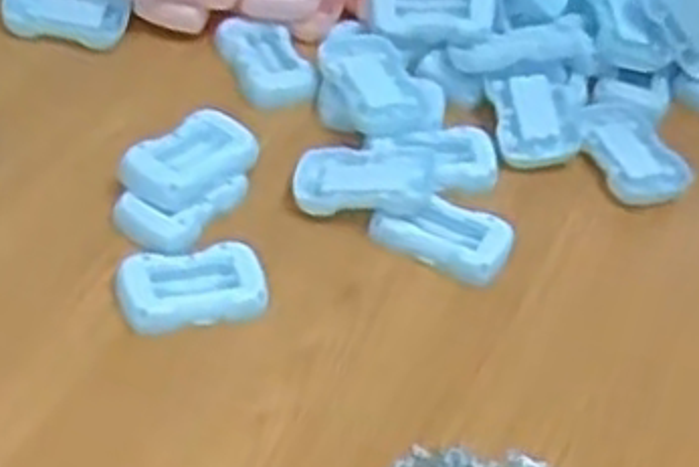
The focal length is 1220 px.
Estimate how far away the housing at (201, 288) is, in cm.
73.2
